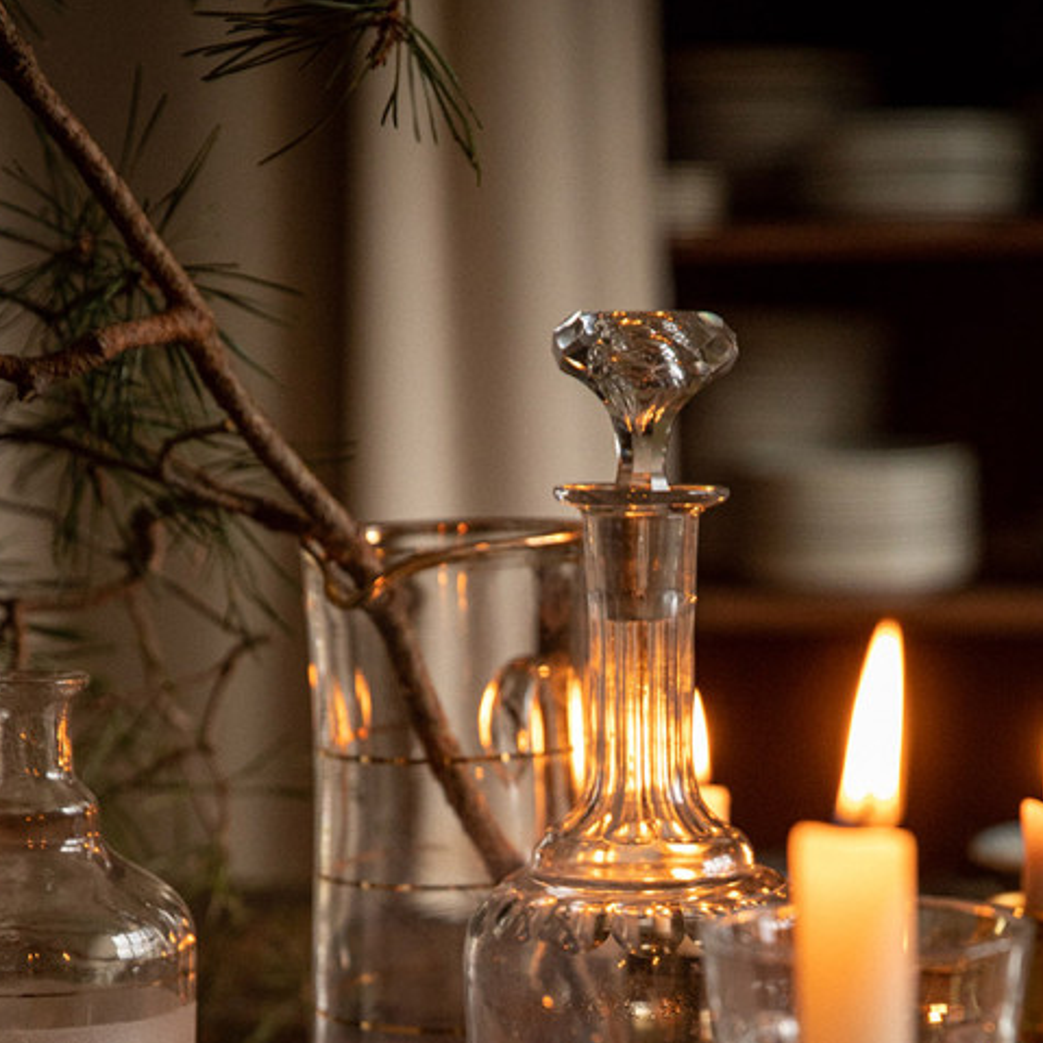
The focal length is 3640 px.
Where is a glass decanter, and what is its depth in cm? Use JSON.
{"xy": [615, 913], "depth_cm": 94.7}
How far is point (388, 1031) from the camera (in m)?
1.046
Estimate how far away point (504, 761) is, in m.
1.055
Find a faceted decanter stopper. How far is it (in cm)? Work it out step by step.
Pixel: (645, 375)
Edge pixels: (639, 486), (647, 310)
Size in the image = √((647 − 639)² + (486 − 310)²) = 176 px
Real size ≈ 4.6 cm
Depth = focal length × real size / size in the image = 3640 × 4.6 / 176 = 95.1 cm
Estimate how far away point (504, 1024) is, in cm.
95.1
